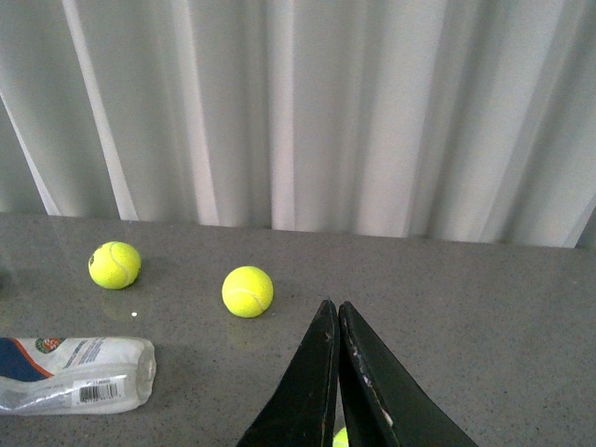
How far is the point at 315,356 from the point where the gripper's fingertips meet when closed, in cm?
2.5

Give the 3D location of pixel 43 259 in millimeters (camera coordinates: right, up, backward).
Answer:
(-416, -51, -599)

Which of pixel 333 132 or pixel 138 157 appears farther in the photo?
pixel 138 157

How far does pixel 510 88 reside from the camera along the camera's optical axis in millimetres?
538

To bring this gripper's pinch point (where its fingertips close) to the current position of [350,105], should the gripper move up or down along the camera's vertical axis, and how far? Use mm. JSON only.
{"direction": "up", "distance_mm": 213}

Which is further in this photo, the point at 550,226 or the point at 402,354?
the point at 550,226

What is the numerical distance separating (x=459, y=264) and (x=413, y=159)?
193mm

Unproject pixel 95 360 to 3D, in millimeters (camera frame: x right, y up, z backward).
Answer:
(-204, -134, -369)

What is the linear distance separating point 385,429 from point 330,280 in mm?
516

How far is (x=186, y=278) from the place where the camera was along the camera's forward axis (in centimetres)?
56.9

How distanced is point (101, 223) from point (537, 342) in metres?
0.736

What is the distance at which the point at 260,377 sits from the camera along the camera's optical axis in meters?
0.423

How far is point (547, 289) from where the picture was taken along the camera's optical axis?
57.3 cm

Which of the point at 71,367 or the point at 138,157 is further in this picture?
the point at 138,157

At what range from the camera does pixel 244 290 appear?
473mm

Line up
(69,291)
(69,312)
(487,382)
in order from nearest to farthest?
(487,382) < (69,312) < (69,291)

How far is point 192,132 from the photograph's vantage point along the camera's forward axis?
61.0 cm

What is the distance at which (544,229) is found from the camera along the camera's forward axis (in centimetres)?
67.0

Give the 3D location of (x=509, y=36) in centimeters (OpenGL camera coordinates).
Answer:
(29.3, 26.5, -50.9)

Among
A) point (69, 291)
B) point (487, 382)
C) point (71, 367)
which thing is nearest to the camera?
point (71, 367)

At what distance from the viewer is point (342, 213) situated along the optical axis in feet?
2.258

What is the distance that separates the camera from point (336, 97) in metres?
0.567

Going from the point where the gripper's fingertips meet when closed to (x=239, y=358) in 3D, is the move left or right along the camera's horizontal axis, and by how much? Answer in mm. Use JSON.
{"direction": "left", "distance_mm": 78}

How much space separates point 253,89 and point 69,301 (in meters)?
0.414

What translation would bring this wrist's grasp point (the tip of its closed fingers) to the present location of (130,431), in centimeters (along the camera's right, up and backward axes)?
(-17.5, -18.0, -26.5)

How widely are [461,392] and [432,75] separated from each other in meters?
0.423

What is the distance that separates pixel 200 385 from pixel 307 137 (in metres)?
0.389
